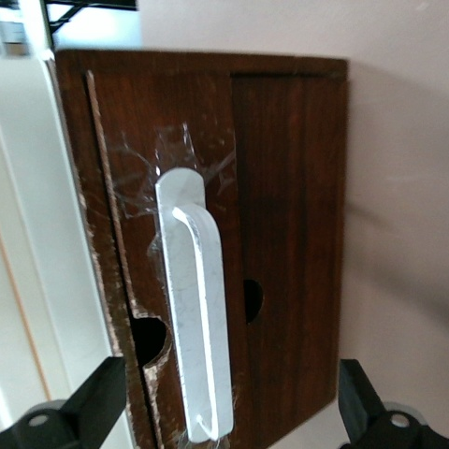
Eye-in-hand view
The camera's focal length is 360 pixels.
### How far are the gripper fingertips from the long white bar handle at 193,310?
0.088 meters

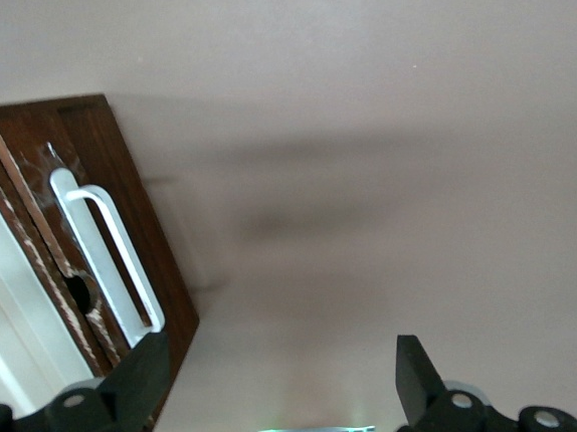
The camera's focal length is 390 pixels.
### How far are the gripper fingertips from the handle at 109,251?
0.303 meters

